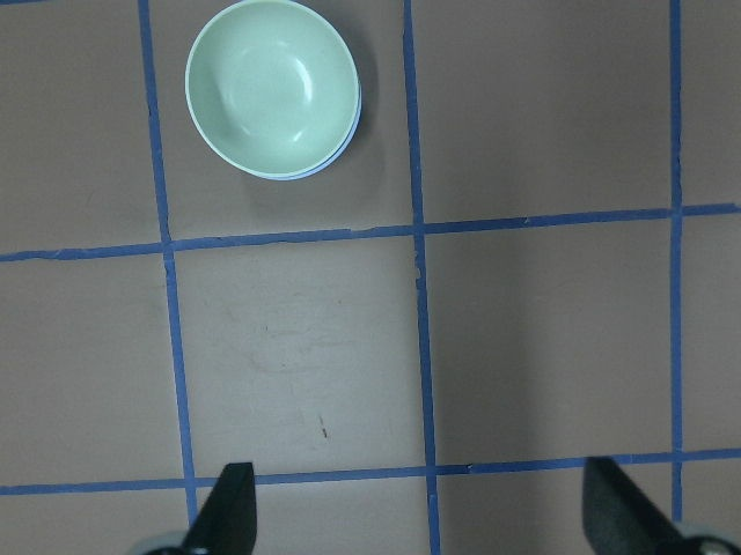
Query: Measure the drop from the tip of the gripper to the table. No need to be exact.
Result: The tips are 0.36 metres up.
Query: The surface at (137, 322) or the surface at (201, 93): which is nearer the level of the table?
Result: The surface at (137, 322) is lower.
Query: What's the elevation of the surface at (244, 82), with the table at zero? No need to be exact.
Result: It's 0.02 metres up.
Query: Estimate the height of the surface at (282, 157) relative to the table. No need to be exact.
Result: Its height is 0.02 metres.
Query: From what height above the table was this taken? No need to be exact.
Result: The camera is at 0.51 metres.
